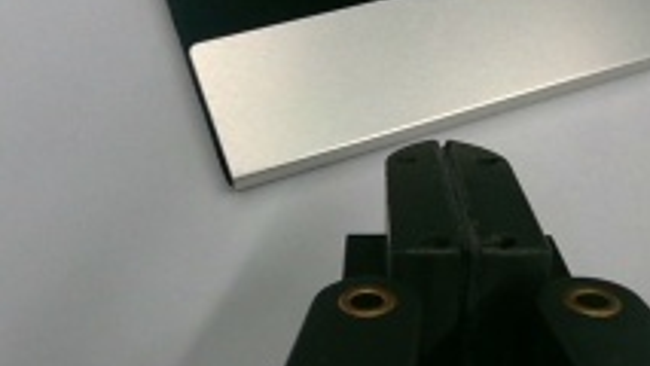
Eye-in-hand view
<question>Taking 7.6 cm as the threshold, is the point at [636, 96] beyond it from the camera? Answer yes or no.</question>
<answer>Yes</answer>
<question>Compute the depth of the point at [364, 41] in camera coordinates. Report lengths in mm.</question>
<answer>142 mm</answer>
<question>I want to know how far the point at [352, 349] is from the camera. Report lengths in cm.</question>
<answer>6.7 cm</answer>
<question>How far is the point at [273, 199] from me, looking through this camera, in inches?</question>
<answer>5.1 in</answer>
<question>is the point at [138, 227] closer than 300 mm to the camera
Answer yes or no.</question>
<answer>Yes</answer>
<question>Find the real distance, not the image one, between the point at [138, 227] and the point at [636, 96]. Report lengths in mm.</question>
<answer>111 mm</answer>
